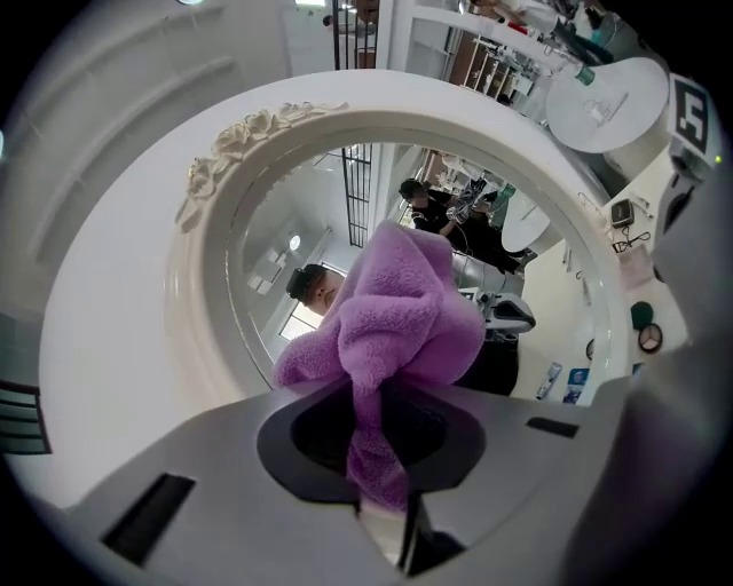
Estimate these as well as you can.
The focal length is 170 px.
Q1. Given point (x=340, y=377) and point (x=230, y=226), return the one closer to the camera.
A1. Point (x=340, y=377).

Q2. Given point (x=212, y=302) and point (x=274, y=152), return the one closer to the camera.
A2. Point (x=212, y=302).

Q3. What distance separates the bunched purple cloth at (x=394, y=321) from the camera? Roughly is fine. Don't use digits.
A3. Ninety millimetres.

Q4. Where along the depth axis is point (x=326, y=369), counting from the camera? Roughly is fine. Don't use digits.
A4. Ninety-three millimetres.

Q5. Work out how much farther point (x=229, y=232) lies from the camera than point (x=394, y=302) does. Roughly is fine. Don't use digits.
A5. Forty-five millimetres.

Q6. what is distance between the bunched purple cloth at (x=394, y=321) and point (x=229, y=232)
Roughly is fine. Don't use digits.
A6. One hundred seventy-two millimetres.

